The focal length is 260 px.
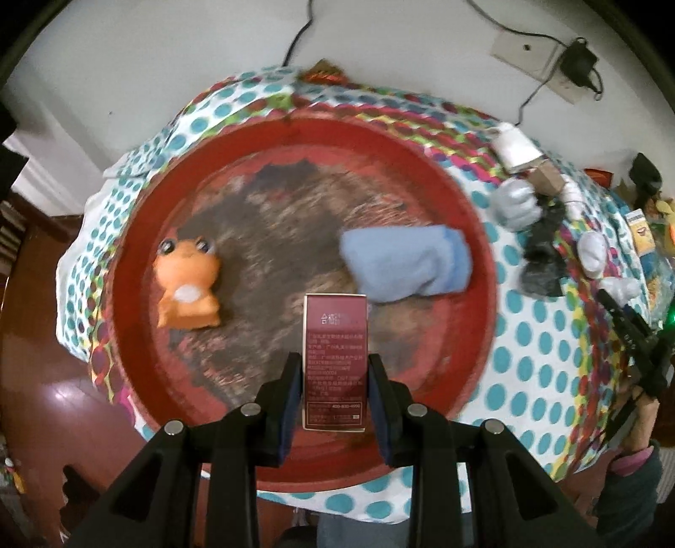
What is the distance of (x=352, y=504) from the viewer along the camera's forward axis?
15.4cm

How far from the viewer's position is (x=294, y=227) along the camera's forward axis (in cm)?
21.9

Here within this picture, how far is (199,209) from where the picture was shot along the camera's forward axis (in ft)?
0.730

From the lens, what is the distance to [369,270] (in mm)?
171

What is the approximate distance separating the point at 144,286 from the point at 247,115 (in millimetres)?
223

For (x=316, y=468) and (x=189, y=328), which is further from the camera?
(x=189, y=328)

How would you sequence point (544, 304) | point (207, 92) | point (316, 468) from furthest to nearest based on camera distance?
1. point (207, 92)
2. point (544, 304)
3. point (316, 468)

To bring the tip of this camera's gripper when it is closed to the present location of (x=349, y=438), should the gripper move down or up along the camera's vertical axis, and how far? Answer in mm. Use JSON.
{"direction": "down", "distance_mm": 75}

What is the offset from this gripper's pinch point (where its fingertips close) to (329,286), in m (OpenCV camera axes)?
(-0.003, -0.038, 0.074)

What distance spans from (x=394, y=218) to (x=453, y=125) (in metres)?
0.202

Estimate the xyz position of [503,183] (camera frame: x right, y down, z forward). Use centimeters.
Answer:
(16.7, -10.6, 19.8)

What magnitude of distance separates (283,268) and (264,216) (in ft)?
0.182

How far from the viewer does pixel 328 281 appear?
0.206 m

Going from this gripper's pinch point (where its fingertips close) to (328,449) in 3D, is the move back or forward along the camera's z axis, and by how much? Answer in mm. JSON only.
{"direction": "forward", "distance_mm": 36}

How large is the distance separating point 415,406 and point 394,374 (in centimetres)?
11.4

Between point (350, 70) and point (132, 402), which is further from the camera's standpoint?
point (350, 70)

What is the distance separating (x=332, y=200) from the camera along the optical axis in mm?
228

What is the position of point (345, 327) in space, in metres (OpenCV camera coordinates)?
(0.005, 0.016, 0.112)

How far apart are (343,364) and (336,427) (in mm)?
28

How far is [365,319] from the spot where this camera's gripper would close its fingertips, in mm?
32

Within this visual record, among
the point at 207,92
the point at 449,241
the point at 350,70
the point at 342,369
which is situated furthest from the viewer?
the point at 350,70

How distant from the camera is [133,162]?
402 millimetres

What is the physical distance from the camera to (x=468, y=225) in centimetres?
19.1

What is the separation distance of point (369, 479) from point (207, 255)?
19.3 cm

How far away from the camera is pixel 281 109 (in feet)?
0.834

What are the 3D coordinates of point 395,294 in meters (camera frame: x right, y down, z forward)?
(0.044, 0.002, 0.182)

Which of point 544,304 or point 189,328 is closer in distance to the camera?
point 189,328
